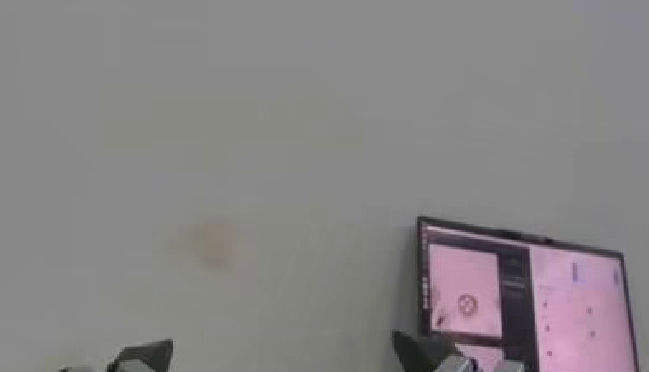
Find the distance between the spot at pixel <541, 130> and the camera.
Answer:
34.9 inches.
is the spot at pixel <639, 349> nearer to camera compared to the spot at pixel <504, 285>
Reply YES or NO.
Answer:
NO.
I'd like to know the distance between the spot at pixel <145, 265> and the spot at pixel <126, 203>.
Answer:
3.3 inches.
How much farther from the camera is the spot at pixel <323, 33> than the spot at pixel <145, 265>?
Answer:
4.5 inches.
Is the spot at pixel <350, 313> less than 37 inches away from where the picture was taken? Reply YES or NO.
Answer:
YES.
